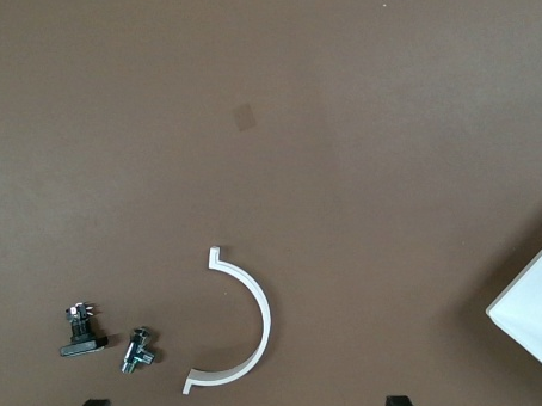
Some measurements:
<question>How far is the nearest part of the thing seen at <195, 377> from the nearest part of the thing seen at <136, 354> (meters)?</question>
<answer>0.048</answer>
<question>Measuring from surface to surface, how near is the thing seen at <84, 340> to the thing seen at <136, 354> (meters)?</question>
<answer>0.028</answer>
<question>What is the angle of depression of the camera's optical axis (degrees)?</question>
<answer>85</answer>
